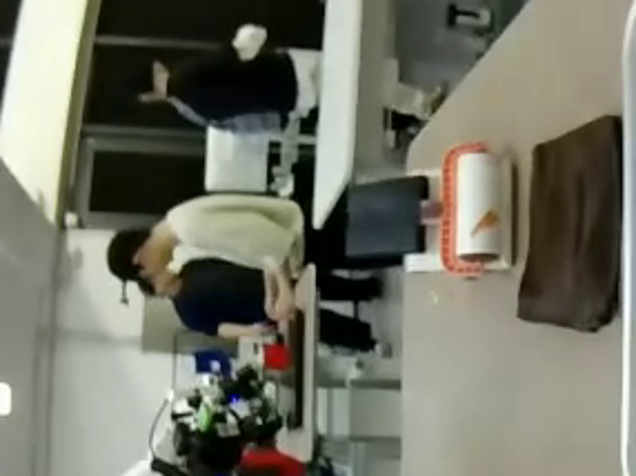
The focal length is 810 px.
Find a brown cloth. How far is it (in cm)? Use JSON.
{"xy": [577, 167], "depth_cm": 64.1}
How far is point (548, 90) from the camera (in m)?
0.733
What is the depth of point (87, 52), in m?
5.436
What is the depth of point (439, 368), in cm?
104.6
